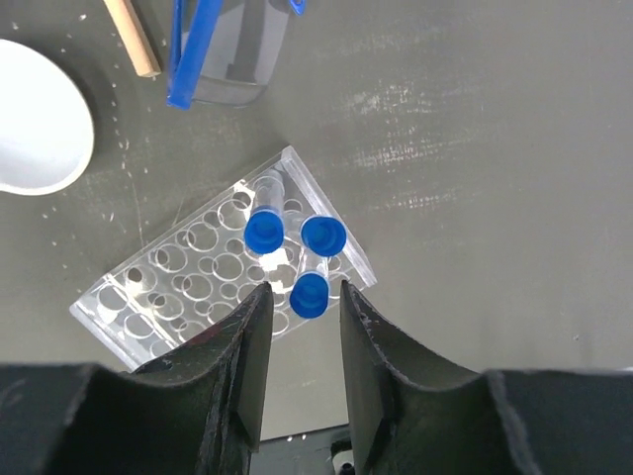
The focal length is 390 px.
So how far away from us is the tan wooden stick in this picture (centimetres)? Looks like 17.0 centimeters.
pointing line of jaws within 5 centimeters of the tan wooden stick Nope.
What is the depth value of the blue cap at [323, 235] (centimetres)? Approximately 12.4 centimeters.
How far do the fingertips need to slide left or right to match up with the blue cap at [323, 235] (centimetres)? Just about 0.6 centimeters right.
